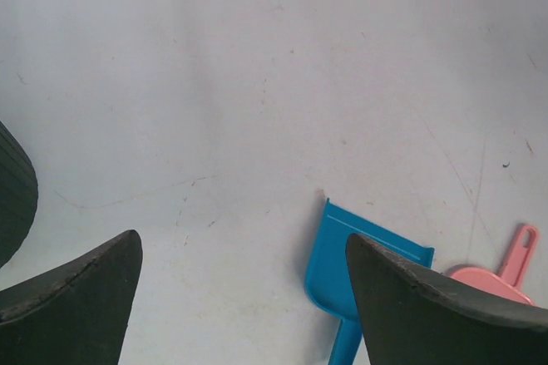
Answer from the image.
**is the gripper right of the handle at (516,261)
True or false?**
False.

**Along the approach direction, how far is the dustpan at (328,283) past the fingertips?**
8.3 centimetres.

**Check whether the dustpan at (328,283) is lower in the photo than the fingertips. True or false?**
True.

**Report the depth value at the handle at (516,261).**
39.0 centimetres.

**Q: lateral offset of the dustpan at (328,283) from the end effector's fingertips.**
8.5 centimetres right.

